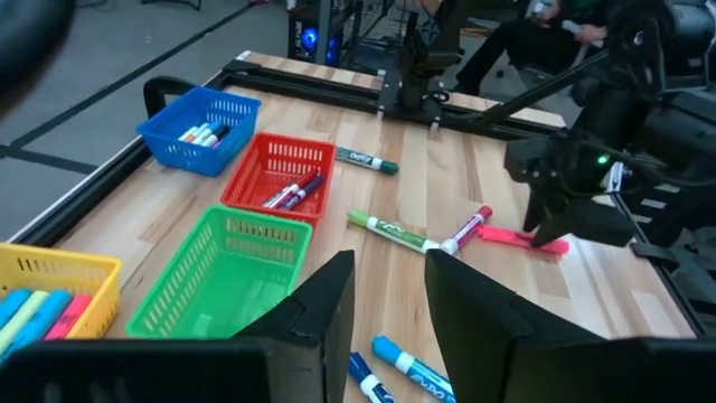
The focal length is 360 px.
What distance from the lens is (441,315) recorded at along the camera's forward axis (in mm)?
92

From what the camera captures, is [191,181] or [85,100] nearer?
[191,181]

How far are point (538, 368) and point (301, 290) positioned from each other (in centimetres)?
4.6

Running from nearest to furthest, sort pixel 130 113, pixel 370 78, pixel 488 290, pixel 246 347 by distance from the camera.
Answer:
pixel 246 347, pixel 488 290, pixel 370 78, pixel 130 113

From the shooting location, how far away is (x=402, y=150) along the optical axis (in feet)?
2.066

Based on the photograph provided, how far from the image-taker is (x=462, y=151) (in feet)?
2.161

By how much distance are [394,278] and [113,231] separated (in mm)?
327

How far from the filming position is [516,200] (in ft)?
1.862

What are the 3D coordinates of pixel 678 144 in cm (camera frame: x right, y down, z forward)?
(28.3, -5.3, 31.8)

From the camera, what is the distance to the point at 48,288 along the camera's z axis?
0.330 metres

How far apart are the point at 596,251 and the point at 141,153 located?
65.4 centimetres

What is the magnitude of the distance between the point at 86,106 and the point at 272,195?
2352mm

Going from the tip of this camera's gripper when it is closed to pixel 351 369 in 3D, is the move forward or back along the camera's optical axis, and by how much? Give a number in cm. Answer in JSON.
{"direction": "forward", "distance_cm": 21.1}

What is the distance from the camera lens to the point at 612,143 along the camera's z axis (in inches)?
14.27

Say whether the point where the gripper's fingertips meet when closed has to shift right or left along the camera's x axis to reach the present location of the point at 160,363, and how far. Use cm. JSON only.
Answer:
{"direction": "left", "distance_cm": 3.0}

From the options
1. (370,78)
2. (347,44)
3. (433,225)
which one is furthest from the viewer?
(347,44)

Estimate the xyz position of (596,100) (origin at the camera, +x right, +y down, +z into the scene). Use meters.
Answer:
(0.239, -0.106, 0.363)

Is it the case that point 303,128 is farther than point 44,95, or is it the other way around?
point 44,95

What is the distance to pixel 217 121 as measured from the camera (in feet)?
1.903

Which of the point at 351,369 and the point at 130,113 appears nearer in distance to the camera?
the point at 351,369

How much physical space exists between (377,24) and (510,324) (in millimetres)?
3428

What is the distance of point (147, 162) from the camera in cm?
50.9

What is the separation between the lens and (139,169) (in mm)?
497

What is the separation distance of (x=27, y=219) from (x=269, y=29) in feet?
9.031

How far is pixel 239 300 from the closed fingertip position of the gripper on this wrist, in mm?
302

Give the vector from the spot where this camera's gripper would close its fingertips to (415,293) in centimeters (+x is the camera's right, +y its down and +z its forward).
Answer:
(5.2, 8.1, 29.7)

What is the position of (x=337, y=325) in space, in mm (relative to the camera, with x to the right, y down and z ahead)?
(-4, 23, 70)
